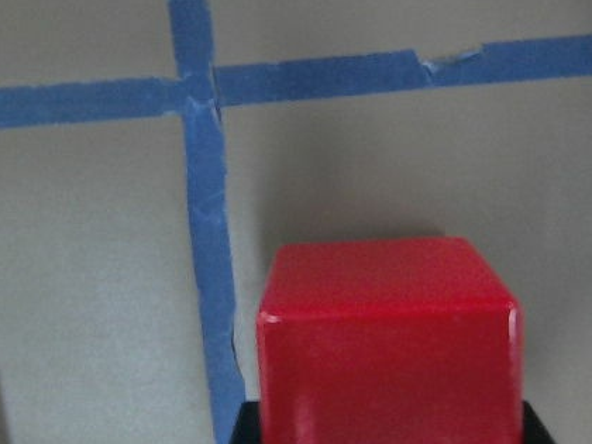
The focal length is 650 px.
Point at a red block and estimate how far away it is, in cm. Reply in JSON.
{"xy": [391, 337], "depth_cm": 12.0}
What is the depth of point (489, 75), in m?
0.16
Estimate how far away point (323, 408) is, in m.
0.12
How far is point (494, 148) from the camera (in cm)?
16.6
